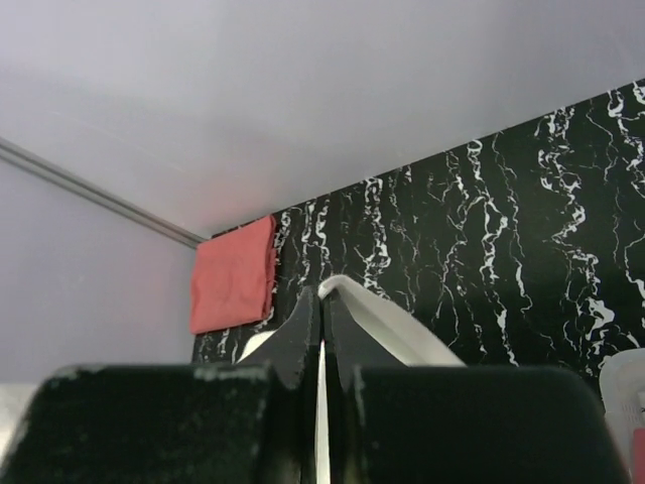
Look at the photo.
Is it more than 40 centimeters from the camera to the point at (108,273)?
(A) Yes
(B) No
(A) Yes
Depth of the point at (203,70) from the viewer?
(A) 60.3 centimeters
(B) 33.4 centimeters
(A) 60.3 centimeters
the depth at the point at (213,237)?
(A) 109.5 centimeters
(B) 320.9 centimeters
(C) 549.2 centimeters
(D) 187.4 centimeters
(A) 109.5 centimeters
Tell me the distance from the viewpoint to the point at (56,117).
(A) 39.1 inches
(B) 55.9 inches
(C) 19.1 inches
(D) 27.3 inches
(D) 27.3 inches
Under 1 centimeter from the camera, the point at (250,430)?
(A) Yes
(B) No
(B) No
